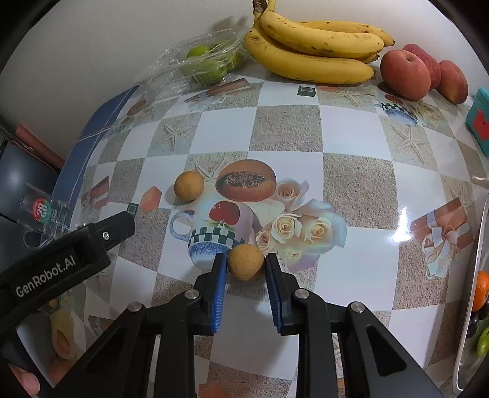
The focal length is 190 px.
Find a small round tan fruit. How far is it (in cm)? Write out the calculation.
Pixel: (245, 259)
Opposite edges: (232, 248), (258, 274)
Apparent span = sqrt((258 - 232)^2 + (274 - 248)^2) = 37 px
Physical span ≈ 2.4 cm
Distance = focal length * physical span / apparent span = 190 * 2.4 / 37 = 12.3 cm
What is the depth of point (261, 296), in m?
0.123
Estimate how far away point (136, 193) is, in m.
0.192
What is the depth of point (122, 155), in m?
0.225
